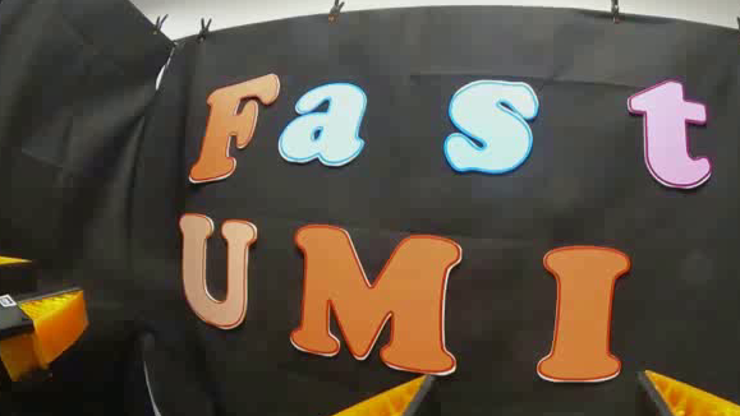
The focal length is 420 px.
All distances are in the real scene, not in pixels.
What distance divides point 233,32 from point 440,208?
87.3cm

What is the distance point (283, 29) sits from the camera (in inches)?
42.54

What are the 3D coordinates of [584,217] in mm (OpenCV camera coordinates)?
(408, 23, 711)

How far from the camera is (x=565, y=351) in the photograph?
0.660 metres

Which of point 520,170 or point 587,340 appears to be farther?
point 520,170

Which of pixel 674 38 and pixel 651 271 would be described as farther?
pixel 674 38

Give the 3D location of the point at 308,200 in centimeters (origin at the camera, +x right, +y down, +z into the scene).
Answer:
(-13.8, -1.6, 91.2)

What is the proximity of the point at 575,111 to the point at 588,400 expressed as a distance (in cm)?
68.9

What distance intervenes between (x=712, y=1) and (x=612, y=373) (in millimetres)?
2656

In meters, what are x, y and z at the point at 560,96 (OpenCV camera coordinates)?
(0.405, -0.285, 0.803)

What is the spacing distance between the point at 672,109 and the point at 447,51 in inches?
22.22

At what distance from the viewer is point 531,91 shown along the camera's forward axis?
822 mm

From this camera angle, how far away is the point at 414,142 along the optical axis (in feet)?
2.852

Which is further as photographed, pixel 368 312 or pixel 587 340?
pixel 368 312

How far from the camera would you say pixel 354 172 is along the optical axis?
2.932 feet

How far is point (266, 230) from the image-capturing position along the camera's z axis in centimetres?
92.7

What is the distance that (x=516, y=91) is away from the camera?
829mm

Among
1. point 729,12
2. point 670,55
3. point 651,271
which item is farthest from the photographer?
point 729,12

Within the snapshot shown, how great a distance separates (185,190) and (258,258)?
1.081ft

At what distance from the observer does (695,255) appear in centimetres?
61.4

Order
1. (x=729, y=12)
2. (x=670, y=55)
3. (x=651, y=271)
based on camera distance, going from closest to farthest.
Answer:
(x=651, y=271) < (x=670, y=55) < (x=729, y=12)

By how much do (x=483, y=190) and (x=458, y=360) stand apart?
381 millimetres

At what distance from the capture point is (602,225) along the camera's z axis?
0.697 meters
